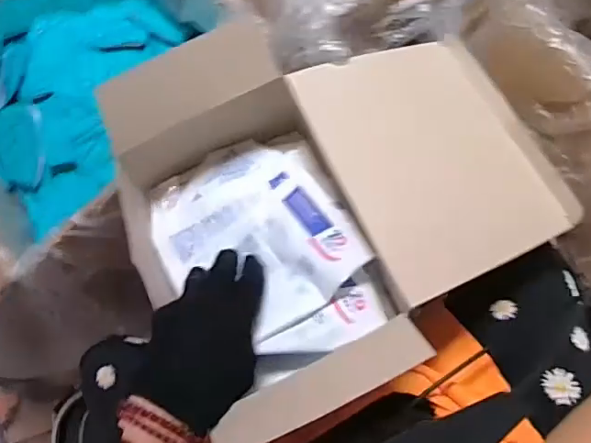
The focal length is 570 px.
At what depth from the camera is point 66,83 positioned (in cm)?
73.7

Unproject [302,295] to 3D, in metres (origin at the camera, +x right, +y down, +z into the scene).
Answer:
(0.005, 0.068, 0.522)

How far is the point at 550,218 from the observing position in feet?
1.567

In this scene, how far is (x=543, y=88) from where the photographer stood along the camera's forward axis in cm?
59.5

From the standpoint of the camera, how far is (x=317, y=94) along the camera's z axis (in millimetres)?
532

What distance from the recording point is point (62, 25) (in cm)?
78.1

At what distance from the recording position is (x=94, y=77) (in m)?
0.734

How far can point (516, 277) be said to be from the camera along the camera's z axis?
1.757ft

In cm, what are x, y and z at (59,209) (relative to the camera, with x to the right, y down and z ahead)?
(-33.4, -0.5, 74.8)

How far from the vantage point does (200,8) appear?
0.689 m

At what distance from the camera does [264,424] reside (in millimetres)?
393
